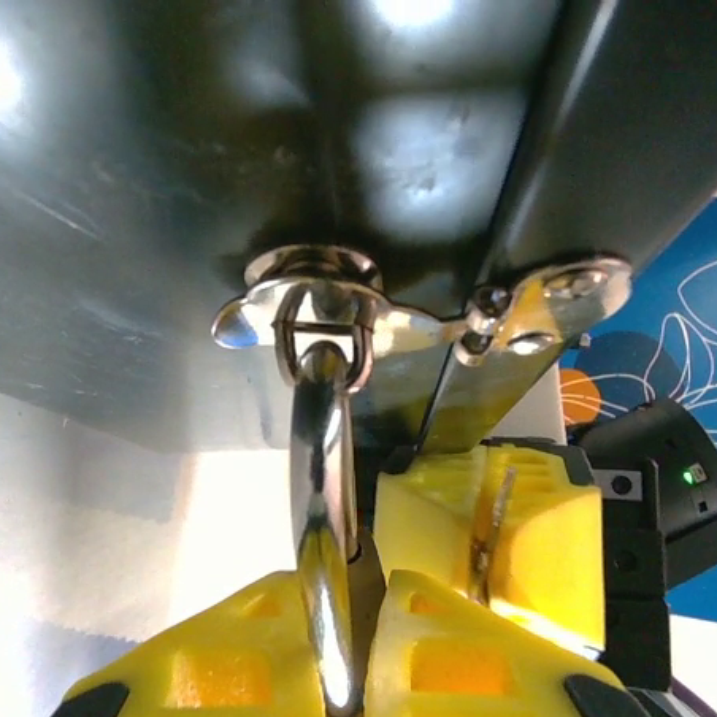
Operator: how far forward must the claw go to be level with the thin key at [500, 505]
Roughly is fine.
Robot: 3 cm.
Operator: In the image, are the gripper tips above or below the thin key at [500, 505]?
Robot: Below.
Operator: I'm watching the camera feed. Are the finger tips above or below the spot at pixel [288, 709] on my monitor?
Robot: Above.
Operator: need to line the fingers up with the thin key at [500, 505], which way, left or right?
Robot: Right.
